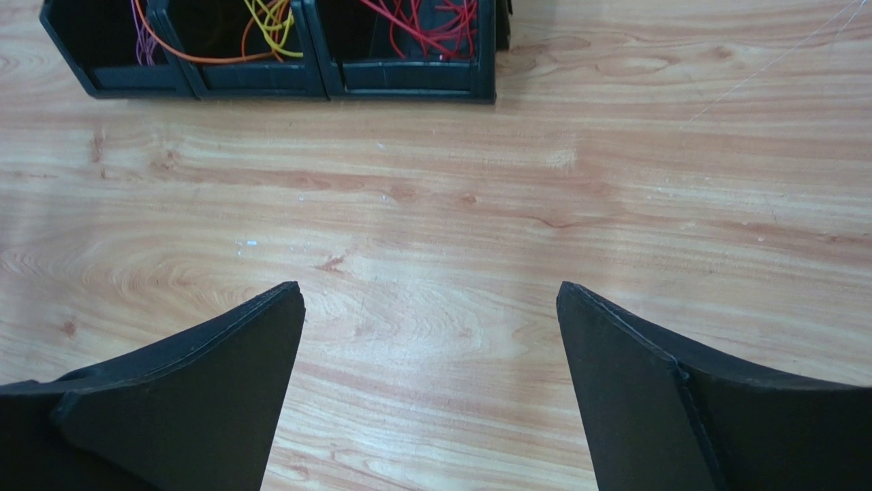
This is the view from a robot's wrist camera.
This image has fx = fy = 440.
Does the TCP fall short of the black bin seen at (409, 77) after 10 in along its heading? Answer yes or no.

No.

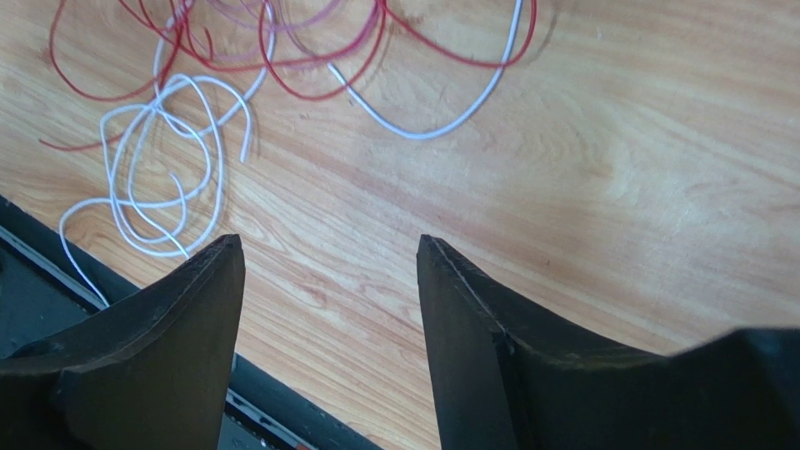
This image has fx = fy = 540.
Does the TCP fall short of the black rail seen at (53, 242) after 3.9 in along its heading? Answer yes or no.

Yes.

